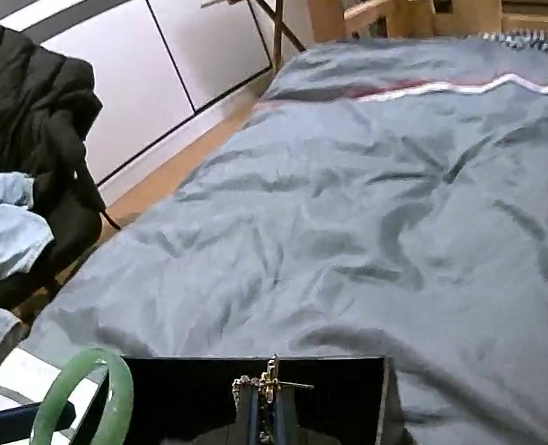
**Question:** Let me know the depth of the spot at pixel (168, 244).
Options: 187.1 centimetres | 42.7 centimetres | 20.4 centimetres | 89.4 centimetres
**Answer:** 42.7 centimetres

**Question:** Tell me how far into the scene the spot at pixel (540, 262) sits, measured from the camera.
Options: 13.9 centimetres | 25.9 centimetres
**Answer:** 25.9 centimetres

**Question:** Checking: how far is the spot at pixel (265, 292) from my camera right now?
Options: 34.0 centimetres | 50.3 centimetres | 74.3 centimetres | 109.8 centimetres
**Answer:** 34.0 centimetres

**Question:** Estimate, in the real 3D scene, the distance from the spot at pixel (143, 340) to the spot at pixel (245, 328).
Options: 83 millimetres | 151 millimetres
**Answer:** 83 millimetres

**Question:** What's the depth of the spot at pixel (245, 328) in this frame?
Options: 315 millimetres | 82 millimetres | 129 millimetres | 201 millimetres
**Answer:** 315 millimetres

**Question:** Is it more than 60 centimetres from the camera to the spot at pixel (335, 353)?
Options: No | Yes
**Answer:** No

